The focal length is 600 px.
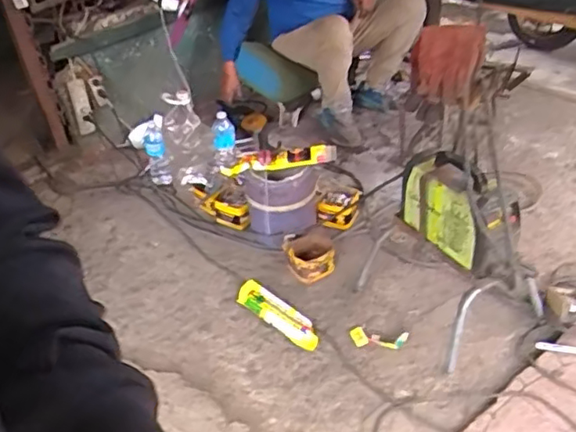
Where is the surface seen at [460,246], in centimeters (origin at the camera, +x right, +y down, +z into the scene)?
(43.6, 7.8, 151.1)

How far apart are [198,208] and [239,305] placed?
0.483m

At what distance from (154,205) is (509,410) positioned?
134.7 centimetres

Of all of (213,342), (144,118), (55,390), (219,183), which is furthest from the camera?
(144,118)

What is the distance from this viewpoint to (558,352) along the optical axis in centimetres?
157.9

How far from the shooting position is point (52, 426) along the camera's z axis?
256mm

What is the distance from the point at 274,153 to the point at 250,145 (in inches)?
24.14

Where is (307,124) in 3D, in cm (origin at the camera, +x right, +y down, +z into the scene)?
(8.0, -37.8, 248.0)

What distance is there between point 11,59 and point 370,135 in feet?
4.717

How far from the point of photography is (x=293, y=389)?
5.011 feet

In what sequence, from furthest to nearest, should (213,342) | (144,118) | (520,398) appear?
(144,118)
(213,342)
(520,398)

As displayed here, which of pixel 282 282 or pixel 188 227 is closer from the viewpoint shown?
pixel 282 282

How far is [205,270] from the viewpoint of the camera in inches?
74.43

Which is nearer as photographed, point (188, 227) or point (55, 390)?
point (55, 390)

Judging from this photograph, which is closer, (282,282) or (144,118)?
(282,282)

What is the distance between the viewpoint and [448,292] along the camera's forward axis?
71.02 inches

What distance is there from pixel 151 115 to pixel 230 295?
86.5cm

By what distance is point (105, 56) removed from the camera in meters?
2.155

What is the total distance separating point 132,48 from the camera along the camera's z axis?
2.194 metres

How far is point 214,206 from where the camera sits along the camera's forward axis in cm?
201.7

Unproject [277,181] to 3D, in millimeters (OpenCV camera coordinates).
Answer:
(-33, -109, 1863)

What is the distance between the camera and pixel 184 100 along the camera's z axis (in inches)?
77.08

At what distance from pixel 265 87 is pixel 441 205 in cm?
114.1
